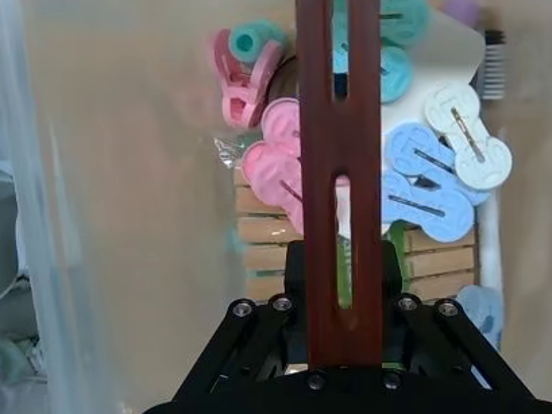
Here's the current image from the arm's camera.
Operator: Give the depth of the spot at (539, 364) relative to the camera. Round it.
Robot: The spot at (539, 364) is at a depth of 0.31 meters.
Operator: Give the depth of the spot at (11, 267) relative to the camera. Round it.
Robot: The spot at (11, 267) is at a depth of 0.44 meters.
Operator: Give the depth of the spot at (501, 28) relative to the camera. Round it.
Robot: The spot at (501, 28) is at a depth of 0.25 meters.
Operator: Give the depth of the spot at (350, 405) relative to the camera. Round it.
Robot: The spot at (350, 405) is at a depth of 0.12 meters.
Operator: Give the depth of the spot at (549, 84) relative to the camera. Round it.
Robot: The spot at (549, 84) is at a depth of 0.26 meters.
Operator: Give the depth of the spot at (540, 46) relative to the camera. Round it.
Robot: The spot at (540, 46) is at a depth of 0.25 meters.
